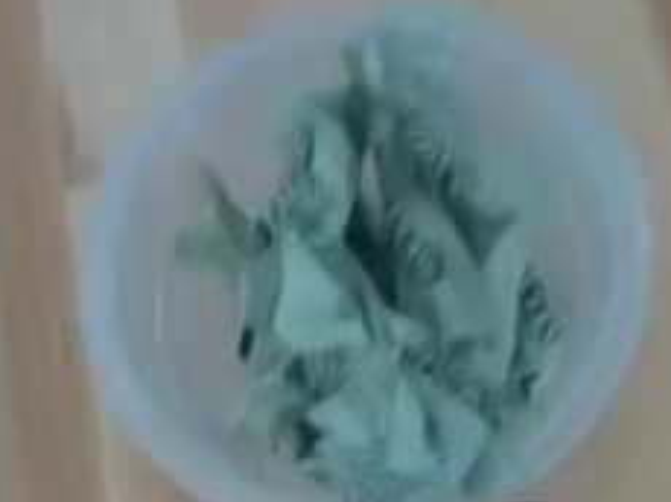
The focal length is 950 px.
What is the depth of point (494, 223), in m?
0.188
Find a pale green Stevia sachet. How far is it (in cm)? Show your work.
Position in the image: (401, 322)
Edges: (283, 155), (499, 495)
Size in pixels = sqrt((499 - 283)^2 + (495 - 155)^2) = 403 px
Real size: about 8.0 cm
Depth = focal length * real size / size in pixels = 950 * 8.0 / 403 = 18.9 cm
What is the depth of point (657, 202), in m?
0.259
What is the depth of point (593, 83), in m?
0.269
